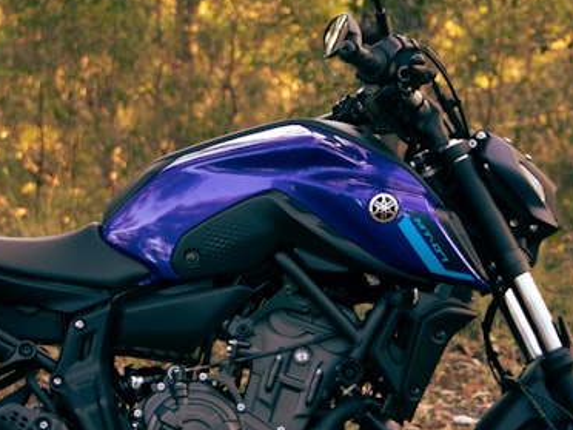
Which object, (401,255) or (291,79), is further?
(291,79)

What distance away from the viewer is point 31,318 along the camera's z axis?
3811mm

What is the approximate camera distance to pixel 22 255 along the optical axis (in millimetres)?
3761

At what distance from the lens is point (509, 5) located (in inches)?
450

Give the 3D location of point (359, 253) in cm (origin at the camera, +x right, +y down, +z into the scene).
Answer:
(17, 9, 373)

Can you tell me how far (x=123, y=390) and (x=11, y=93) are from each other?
51.2 feet

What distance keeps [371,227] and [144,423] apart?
27.8 inches

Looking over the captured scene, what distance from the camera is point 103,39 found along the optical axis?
709 inches

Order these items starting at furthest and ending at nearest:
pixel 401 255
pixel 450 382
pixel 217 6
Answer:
pixel 217 6 > pixel 450 382 > pixel 401 255

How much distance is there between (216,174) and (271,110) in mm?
14017

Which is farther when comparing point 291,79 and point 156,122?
point 156,122

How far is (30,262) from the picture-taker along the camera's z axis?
375cm

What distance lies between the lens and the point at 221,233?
3.73m

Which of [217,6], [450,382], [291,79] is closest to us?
[450,382]

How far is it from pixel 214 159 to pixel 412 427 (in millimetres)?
3043

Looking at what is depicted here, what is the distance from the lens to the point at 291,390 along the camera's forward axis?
3.76 meters

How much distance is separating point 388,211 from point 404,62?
1.15 feet

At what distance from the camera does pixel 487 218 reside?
379cm

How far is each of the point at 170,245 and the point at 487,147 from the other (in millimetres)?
791

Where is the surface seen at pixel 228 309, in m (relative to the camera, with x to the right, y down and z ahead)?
(-0.14, 0.22, 3.78)

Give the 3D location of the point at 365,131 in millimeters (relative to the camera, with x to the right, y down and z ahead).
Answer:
(189, -198, 3829)

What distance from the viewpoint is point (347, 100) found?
152 inches
